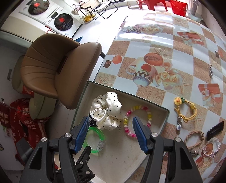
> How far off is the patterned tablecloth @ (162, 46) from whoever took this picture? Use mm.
around 182 millimeters
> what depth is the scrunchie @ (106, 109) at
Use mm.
around 185 millimeters
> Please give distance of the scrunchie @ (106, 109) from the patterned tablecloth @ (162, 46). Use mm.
around 230 millimeters
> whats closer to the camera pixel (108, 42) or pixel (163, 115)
pixel (163, 115)
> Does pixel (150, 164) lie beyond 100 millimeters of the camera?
no
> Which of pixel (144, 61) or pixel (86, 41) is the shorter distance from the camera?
pixel (144, 61)
